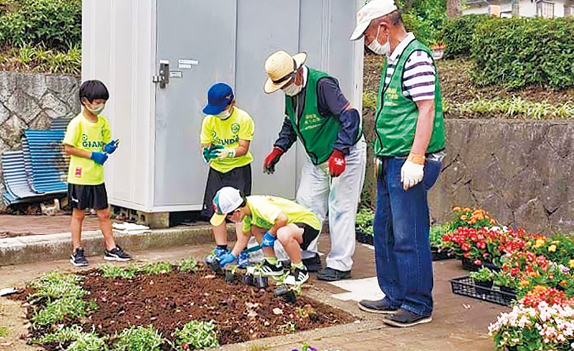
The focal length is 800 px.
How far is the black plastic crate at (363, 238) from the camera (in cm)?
834.4
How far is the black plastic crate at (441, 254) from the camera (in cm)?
769.9
